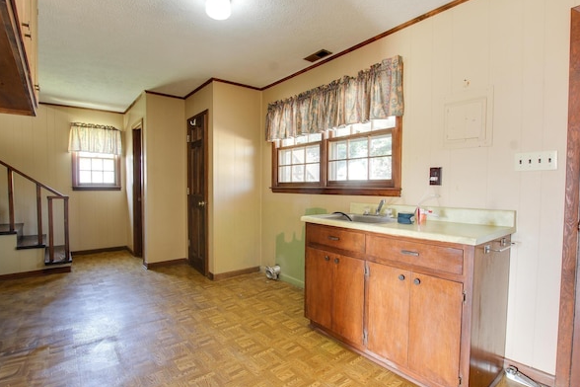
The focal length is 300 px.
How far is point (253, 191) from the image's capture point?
13.6 feet

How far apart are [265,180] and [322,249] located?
1.95 meters

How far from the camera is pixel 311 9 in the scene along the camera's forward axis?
2299 millimetres

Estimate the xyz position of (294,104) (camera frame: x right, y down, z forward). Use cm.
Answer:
(5, -102, 351)

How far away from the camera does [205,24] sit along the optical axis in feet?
8.16

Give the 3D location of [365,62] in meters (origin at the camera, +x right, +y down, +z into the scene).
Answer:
(0.68, -1.18, 2.79)

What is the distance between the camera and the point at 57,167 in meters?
4.97

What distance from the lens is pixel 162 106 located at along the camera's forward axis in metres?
4.40

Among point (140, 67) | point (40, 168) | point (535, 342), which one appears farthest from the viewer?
point (40, 168)

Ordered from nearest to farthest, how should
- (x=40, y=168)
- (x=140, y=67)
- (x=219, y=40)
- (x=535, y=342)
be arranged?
1. (x=535, y=342)
2. (x=219, y=40)
3. (x=140, y=67)
4. (x=40, y=168)

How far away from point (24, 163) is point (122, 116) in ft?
5.53

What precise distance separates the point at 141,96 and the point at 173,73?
1.13m

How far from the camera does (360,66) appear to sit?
2833mm

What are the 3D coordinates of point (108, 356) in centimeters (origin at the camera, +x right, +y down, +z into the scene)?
(-127, 114, 206)

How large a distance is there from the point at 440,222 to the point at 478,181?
0.37 metres

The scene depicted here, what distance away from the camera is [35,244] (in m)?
3.95

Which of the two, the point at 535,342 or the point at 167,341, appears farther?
the point at 167,341

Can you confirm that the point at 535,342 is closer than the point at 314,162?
Yes

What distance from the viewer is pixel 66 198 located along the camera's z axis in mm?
4138

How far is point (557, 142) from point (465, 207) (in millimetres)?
612

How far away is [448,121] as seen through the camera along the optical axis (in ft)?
7.33

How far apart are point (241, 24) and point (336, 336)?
101 inches
